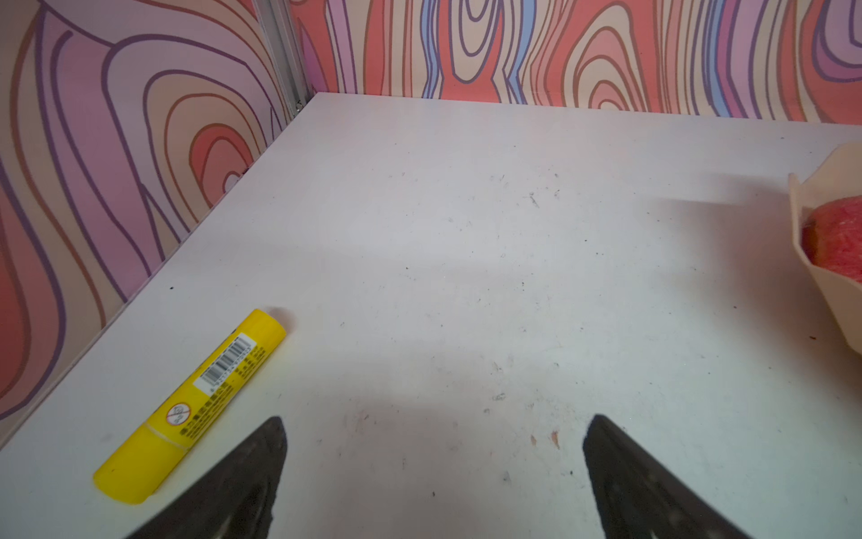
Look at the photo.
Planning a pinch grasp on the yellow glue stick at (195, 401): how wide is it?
0.025 metres

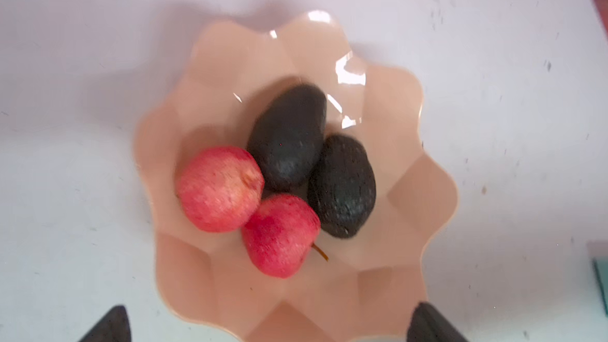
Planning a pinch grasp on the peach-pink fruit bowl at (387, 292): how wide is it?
0.237 metres

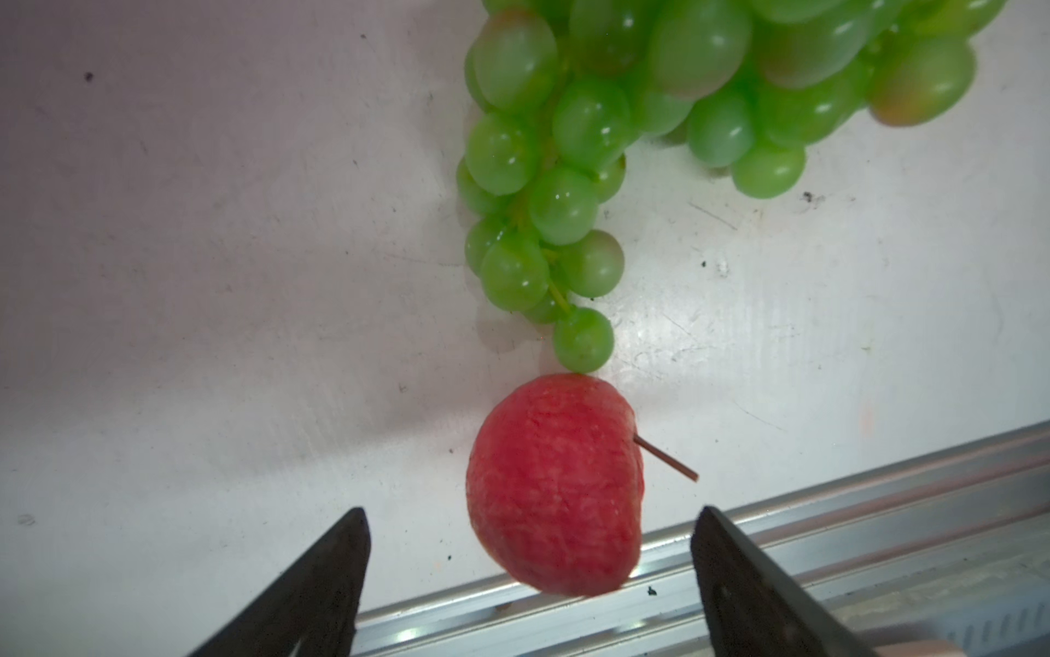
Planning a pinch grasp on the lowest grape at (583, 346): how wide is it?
0.018 metres

